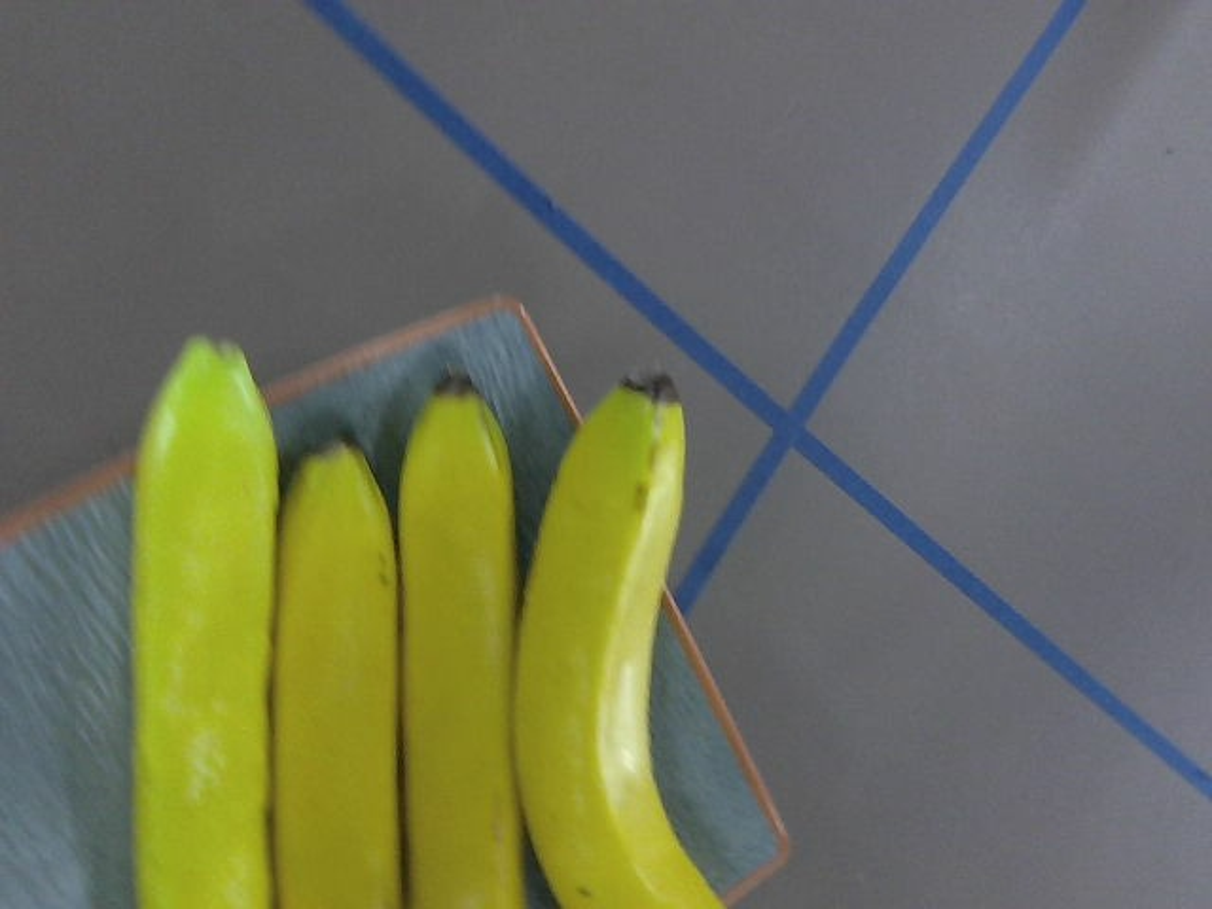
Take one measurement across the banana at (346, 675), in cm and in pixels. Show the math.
True size ≈ 3.5 cm
Edge pixels: (273, 677), (396, 675)
Size in pixels = √((396 - 273)² + (677 - 675)²) = 123 px
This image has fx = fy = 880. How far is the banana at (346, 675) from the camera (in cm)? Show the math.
Depth = focal length · true size / size in pixels = 880 · 3.5 / 123 = 25.0 cm
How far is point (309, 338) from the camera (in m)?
0.312
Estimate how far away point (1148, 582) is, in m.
0.445
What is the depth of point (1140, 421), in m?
0.443
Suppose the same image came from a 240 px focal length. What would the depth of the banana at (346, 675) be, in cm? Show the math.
Depth = focal length · true size / size in pixels = 240 · 3.5 / 123 = 6.8 cm
